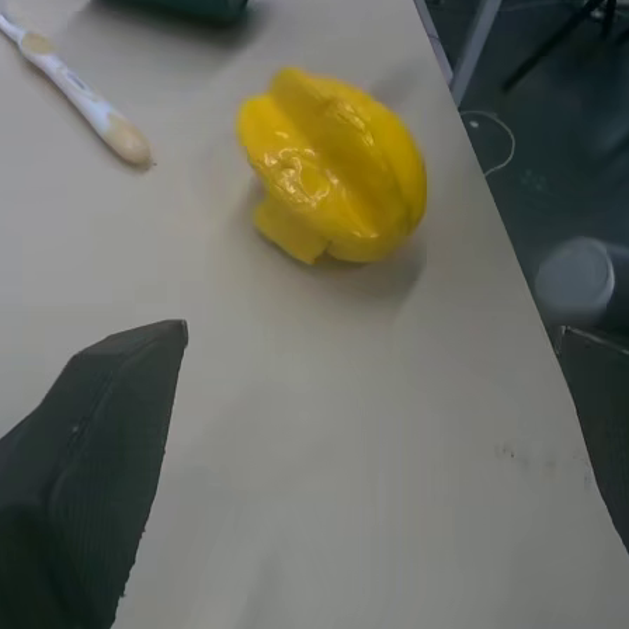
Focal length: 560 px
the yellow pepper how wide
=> about 6.9 centimeters
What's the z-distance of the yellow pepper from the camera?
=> about 24.4 centimeters
